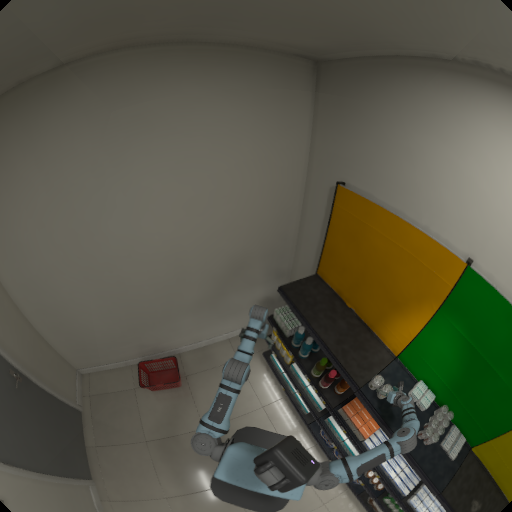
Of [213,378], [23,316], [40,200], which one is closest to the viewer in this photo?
[40,200]

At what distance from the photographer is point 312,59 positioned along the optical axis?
0.992 meters

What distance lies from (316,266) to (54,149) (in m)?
2.068

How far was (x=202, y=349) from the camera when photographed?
7.237 ft

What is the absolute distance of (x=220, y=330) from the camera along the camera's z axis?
2222 mm

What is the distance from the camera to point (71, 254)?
107.4cm

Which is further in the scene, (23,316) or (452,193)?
(23,316)

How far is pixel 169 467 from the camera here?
43.30 inches

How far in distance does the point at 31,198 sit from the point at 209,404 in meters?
2.226

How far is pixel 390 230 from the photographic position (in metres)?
0.965

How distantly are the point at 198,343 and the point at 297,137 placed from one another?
2207 millimetres

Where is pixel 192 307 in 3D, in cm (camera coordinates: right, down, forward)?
(-57.7, 46.8, 184.4)

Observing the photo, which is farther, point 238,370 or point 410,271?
point 410,271

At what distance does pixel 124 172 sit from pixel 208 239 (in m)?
0.760

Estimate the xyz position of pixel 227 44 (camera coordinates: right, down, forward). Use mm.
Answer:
(-166, -1228, 796)

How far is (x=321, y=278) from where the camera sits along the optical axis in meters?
1.613

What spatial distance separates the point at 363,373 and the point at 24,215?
2278mm

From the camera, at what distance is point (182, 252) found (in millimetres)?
1493

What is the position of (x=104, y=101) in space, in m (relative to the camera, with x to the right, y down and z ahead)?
(-0.809, -0.825, 0.720)

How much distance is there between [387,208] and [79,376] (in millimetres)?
3239

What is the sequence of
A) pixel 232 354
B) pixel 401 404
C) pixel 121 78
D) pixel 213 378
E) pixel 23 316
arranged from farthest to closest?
pixel 232 354 → pixel 213 378 → pixel 23 316 → pixel 121 78 → pixel 401 404

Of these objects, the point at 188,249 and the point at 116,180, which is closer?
the point at 116,180

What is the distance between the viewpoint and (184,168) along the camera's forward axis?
1.170 metres
